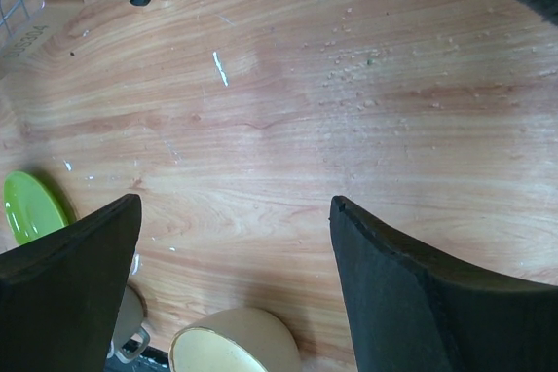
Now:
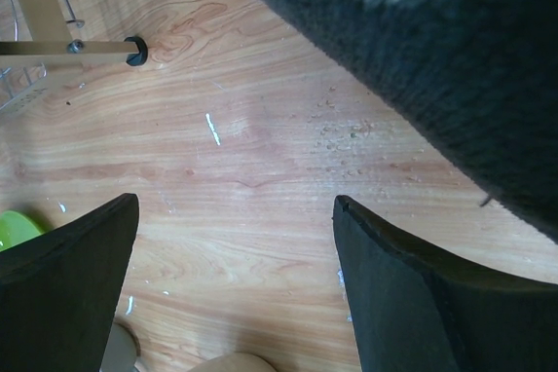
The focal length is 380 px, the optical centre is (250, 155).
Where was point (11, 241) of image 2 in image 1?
[18, 201]
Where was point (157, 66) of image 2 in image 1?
[162, 5]
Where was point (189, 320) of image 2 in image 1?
[196, 277]
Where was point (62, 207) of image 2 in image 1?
[68, 166]
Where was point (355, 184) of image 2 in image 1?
[372, 117]
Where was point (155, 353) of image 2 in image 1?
[162, 312]
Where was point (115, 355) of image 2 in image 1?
[121, 314]
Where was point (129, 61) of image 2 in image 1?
[132, 1]
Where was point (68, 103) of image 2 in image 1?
[72, 54]
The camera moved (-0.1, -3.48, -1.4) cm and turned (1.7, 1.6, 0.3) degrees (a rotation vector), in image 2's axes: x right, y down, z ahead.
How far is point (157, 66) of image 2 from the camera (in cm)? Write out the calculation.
Match in image 1: (162, 5)
Lens distortion: small
Without the rotation = (162, 5) rotated by (-1.7, -1.6, -0.3) degrees = (151, 17)
Disparity in y = 17 - 66 = -49 px
Pixels from centre = 17 - 155 = -138 px
Depth = (focal length * move down - pixels from centre * move ahead) / disparity = (380 * (-3.48) - (-138) * (-1.4)) / (-49) = (-1322.4 - 193.2) / (-49) = -1515.6 / (-49) = 30.9 cm
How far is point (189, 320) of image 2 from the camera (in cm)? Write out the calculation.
Match in image 1: (196, 277)
Lens distortion: small
Without the rotation = (196, 277) rotated by (-1.7, -1.6, -0.3) degrees = (185, 290)
Disparity in y = 290 - 320 = -30 px
Pixels from centre = 290 - 155 = 135 px
Depth = (focal length * move down - pixels from centre * move ahead) / disparity = (380 * (-3.48) - 135 * (-1.4)) / (-30) = (-1322.4 - (-189)) / (-30) = -1133.4 / (-30) = 37.8 cm
